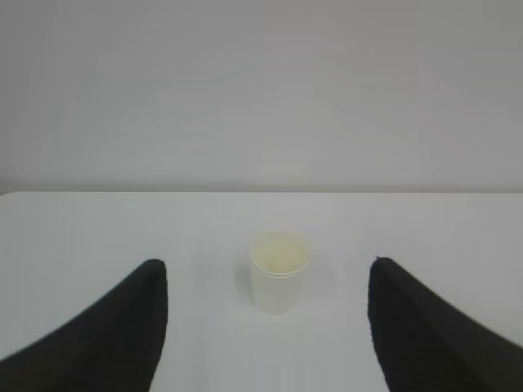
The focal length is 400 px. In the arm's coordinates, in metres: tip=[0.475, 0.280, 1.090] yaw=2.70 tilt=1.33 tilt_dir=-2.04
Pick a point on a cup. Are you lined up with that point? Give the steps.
Cup: at (278, 282)
Going straight down, the gripper lands: below the picture
Error right in the picture ≈ 0.045 m
Error up in the picture ≈ 0.225 m
Picture right, in the arm's axes = (cos(yaw), sin(yaw)) = (cos(2.70), sin(2.70)) = (-0.904, 0.427)
Picture up, in the arm's axes = (-sin(yaw), cos(yaw)) = (-0.427, -0.904)
Move = error right × picture right + error up × picture up = 0.045 × (-0.904, 0.427) + 0.225 × (-0.427, -0.904) = (-0.137, -0.184) m
Goal = tip + move = (0.475, 0.280) + (-0.137, -0.184) = (0.338, 0.096) m
Distance to move = √((-0.137)² + (-0.184)²) = 0.229 m
Lined up (within 0.02 m)? 0.229 ≥ 0.02, so no
